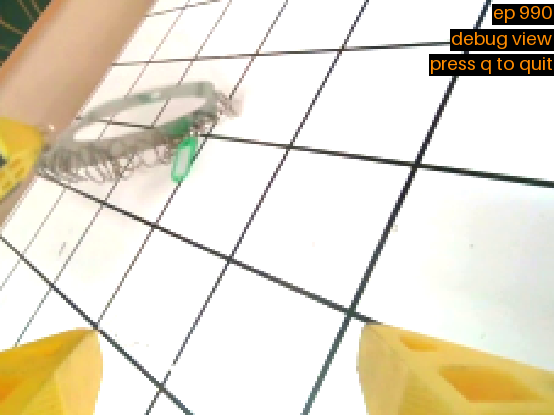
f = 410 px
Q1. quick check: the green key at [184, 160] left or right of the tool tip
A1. Left.

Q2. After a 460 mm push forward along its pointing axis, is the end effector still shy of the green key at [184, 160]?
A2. No.

